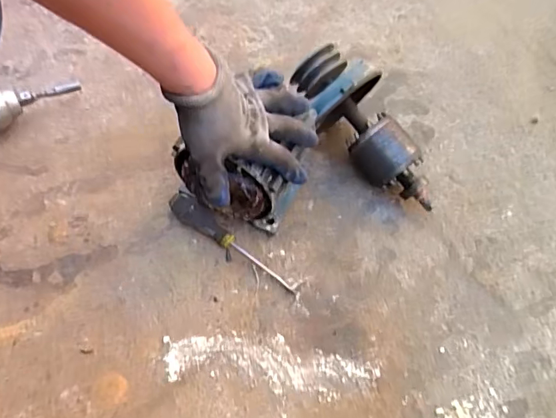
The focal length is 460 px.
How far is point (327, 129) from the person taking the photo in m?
0.667

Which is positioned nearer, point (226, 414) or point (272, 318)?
point (226, 414)

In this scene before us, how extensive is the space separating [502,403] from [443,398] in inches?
2.46

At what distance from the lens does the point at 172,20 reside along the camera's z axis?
0.354 meters

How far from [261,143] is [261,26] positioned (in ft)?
1.328

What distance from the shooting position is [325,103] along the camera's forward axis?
56.2 cm

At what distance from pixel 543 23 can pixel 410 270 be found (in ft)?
1.639

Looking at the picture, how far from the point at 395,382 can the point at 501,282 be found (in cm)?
17.9

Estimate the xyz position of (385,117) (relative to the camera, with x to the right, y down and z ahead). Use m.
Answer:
(0.133, -0.113, 0.577)

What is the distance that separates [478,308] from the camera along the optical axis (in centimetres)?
54.7

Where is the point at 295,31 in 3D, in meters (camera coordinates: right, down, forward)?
(0.029, -0.292, 0.765)

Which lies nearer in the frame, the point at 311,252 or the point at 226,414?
the point at 226,414

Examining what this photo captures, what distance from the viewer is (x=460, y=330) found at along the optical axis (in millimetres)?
536

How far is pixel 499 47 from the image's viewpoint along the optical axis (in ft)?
2.410

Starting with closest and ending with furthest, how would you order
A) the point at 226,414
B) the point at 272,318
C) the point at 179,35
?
1. the point at 179,35
2. the point at 226,414
3. the point at 272,318

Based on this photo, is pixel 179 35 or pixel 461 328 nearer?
pixel 179 35

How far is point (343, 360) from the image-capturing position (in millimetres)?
526

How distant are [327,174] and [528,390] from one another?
34.7 cm

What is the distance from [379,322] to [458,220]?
17.7 centimetres

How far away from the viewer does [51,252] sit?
0.566 m

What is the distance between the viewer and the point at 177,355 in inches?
20.61

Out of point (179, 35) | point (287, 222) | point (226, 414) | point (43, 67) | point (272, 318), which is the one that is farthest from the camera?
point (43, 67)

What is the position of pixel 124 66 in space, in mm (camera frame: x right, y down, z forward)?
(-240, -222, 725)
